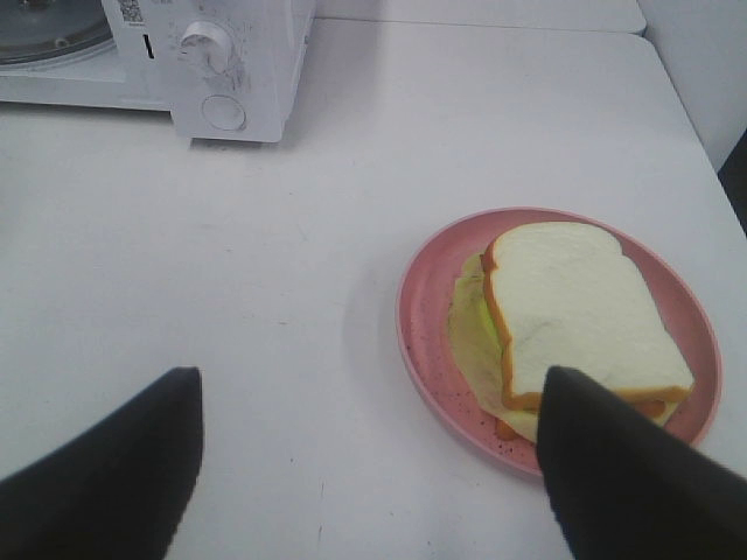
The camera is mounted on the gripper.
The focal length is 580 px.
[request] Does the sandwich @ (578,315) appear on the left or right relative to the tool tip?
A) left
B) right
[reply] B
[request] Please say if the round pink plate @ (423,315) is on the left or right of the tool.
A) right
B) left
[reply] A
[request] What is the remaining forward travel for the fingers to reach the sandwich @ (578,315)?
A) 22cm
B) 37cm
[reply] A
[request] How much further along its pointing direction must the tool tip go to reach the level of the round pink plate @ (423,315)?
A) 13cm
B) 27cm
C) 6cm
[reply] B
